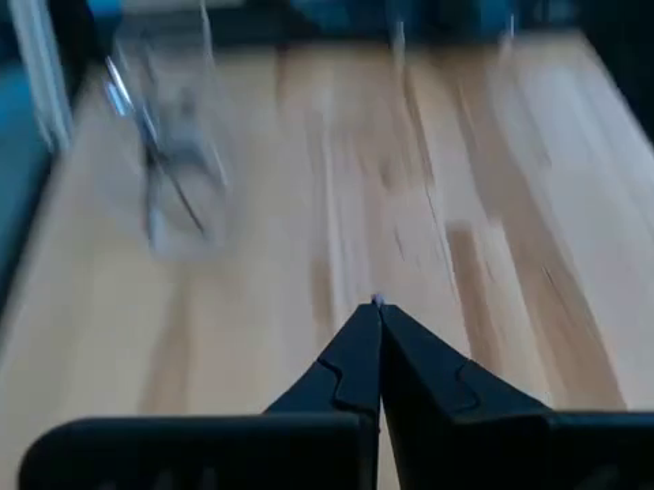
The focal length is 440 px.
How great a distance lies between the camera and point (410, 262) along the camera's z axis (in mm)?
318

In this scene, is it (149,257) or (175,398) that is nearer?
(175,398)

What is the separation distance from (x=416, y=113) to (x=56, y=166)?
316mm

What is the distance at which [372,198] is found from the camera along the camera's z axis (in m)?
0.349

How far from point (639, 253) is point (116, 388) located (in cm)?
37.3

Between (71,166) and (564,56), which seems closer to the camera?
(71,166)

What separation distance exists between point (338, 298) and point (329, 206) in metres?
0.079

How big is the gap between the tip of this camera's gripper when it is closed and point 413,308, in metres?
0.198

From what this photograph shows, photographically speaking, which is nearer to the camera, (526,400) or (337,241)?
(526,400)

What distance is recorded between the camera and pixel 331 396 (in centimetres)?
6.2

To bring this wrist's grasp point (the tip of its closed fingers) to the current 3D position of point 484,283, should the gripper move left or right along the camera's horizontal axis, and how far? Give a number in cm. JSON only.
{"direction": "right", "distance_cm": 9.7}

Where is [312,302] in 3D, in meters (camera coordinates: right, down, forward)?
(-0.009, 0.040, 0.306)

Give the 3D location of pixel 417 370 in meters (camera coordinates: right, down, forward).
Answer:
(0.015, 0.020, 0.070)

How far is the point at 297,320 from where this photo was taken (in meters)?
0.299

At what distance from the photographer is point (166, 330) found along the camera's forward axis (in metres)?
0.301

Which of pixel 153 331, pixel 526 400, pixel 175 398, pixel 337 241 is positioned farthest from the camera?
pixel 337 241

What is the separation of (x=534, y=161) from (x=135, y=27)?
40.4cm

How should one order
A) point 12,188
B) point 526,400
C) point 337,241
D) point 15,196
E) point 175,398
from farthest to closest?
point 12,188, point 15,196, point 337,241, point 175,398, point 526,400

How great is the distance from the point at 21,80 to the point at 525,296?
1.705 feet

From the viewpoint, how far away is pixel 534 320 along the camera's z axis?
0.290 metres

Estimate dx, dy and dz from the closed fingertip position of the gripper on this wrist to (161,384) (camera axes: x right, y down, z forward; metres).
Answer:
(-0.120, 0.070, 0.174)

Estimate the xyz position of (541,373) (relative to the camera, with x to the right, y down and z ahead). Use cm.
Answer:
(13.6, 8.2, 27.3)

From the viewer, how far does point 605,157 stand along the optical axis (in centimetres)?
35.8

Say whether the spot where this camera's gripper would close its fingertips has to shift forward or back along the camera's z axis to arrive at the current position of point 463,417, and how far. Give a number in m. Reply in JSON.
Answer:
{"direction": "back", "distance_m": 0.052}

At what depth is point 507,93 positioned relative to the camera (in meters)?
0.402

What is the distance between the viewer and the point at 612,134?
0.370 metres

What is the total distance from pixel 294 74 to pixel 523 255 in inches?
10.67
